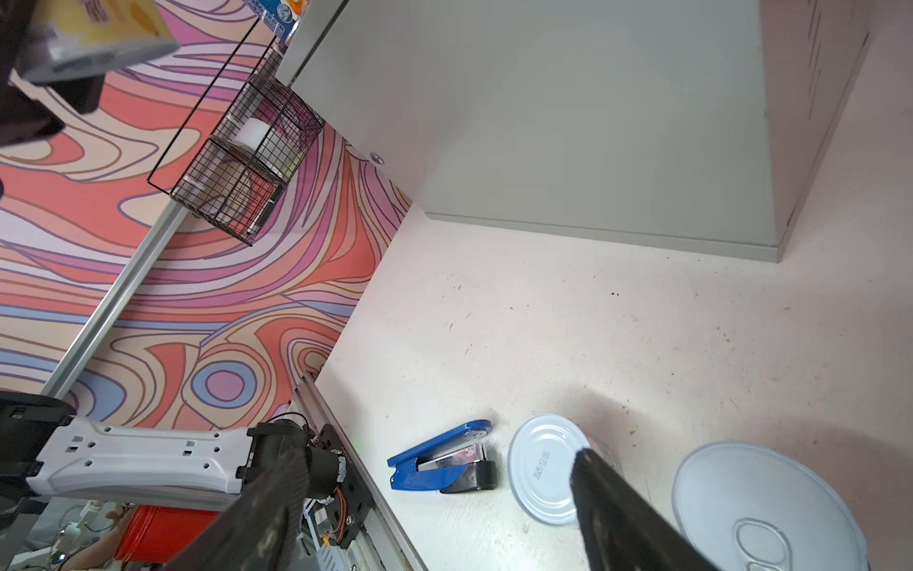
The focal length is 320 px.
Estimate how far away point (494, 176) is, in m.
0.389
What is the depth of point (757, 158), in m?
0.198
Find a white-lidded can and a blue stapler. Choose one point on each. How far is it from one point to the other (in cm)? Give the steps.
White-lidded can: pixel (547, 443), depth ≈ 26.1 cm
Blue stapler: pixel (454, 472), depth ≈ 34.4 cm
Gap across the image ≈ 9.8 cm
Depth gap = 34.4 - 26.1 = 8.3 cm
Straight-line distance = √(gap across the image² + depth gap²) = √(9.8² + 8.3²) = 12.8 cm
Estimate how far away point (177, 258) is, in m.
0.599
